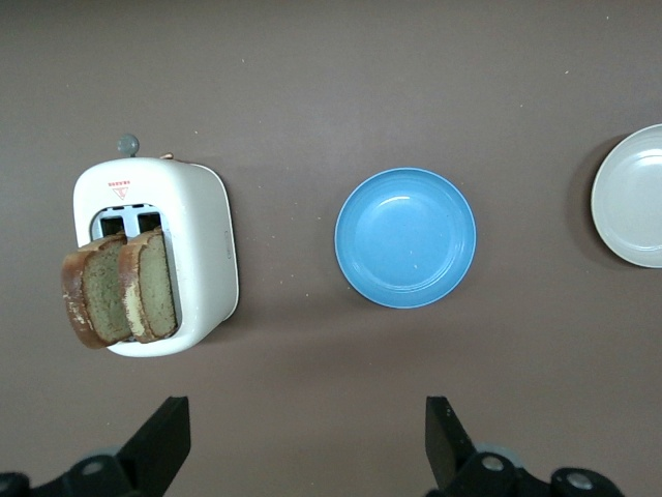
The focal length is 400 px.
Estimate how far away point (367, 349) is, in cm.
60.8
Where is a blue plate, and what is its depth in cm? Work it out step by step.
Location: (405, 227)
Edge pixels: (335, 238), (475, 238)
Span in the image = 475 - 335 = 140 px
Real span ≈ 19.7 cm
Distance from the camera = focal length * real span / span in the image = 400 * 19.7 / 140 = 56.3 cm
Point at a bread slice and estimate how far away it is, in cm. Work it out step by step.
Location: (90, 285)
Edge pixels: (92, 242), (98, 347)
Span in the image = sqrt((98 - 92)^2 + (347 - 242)^2) = 105 px
Real span ≈ 10.3 cm
Distance from the camera = focal length * real span / span in the image = 400 * 10.3 / 105 = 39.2 cm
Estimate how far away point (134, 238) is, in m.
0.398
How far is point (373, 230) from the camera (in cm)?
57.9
